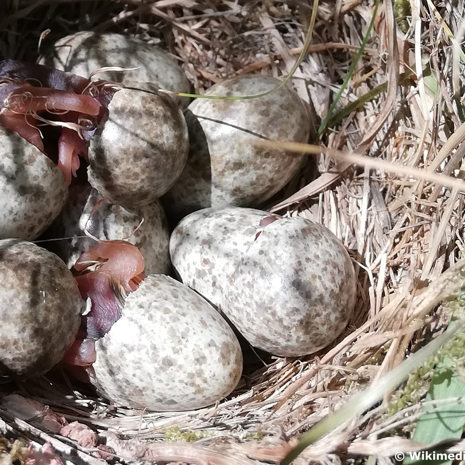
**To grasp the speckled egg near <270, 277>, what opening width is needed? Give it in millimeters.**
I'd say 13 mm.

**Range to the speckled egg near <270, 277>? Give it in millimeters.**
The camera is 83 mm from the speckled egg near <270, 277>.

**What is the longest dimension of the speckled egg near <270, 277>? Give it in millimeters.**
It measures roughly 20 mm.

